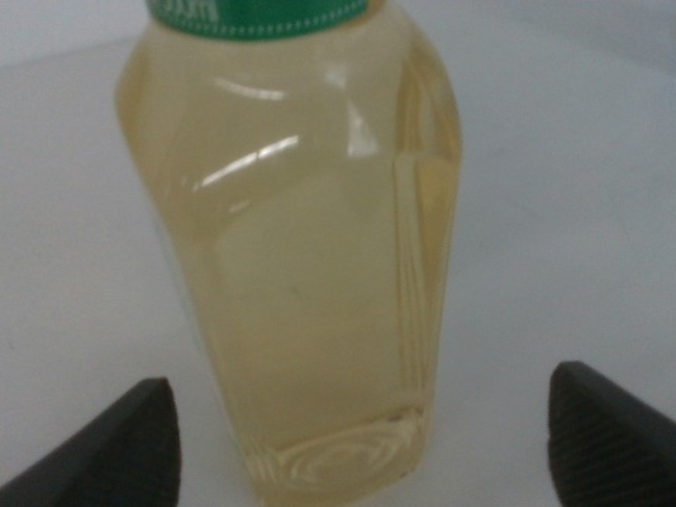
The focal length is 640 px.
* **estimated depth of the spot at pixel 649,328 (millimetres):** 235
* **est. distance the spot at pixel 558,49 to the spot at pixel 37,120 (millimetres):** 318
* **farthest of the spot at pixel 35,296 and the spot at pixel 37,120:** spot at pixel 37,120
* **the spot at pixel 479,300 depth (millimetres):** 253
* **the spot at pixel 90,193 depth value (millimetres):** 330
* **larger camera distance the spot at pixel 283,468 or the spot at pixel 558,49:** spot at pixel 558,49
